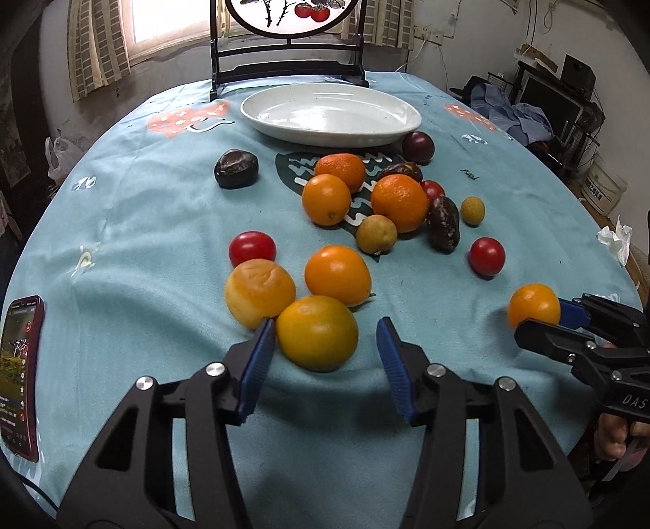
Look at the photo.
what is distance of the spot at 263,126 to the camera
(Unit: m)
0.241 meters from the camera.
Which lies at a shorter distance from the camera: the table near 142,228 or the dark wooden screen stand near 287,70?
It looks like the table is nearer.
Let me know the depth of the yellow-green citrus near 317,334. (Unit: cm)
Around 10.6 centimeters.
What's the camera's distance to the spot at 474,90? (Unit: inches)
It's roughly 33.8 inches from the lens.
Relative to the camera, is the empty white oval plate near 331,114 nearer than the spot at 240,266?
No
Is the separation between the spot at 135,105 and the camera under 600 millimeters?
No
